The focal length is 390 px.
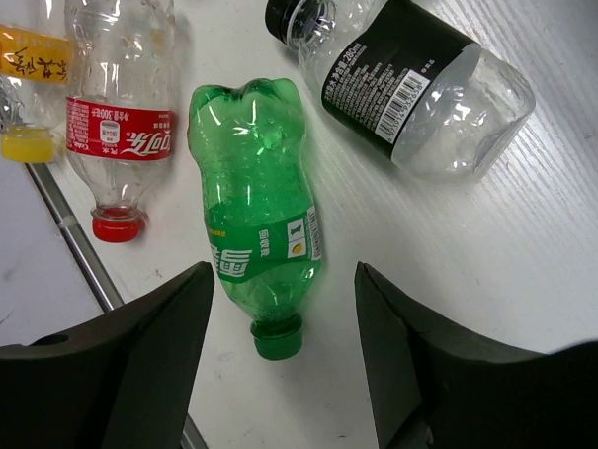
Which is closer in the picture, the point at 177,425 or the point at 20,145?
the point at 177,425

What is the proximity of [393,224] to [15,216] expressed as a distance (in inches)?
12.21

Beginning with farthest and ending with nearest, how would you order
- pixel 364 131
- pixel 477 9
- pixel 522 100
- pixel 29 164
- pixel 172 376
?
pixel 29 164, pixel 477 9, pixel 364 131, pixel 522 100, pixel 172 376

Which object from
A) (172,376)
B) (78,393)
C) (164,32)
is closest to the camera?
(78,393)

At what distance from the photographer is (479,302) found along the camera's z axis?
215 mm

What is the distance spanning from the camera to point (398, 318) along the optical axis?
0.09 metres

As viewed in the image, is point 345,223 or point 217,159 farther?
point 345,223

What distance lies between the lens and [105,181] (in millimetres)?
240

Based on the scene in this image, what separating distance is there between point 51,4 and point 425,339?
351 millimetres

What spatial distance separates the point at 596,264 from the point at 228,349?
0.745 ft

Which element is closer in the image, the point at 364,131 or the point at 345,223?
the point at 364,131

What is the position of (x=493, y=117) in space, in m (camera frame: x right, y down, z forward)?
(0.076, -0.042, 0.151)

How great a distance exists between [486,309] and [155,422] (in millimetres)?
185

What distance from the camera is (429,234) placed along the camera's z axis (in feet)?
0.72

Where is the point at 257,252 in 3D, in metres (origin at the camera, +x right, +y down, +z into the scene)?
(-0.021, 0.014, 0.195)

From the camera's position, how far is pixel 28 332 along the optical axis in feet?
1.11

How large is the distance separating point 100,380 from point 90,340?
1.1cm

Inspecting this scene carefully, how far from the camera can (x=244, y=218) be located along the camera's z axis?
0.624 feet

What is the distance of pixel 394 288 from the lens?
0.384ft

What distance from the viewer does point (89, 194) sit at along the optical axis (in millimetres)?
300

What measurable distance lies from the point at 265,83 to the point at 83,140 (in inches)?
4.63

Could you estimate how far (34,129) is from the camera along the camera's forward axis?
27.6 cm

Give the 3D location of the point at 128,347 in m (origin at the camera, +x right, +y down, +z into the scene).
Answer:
(-0.035, 0.025, 0.078)
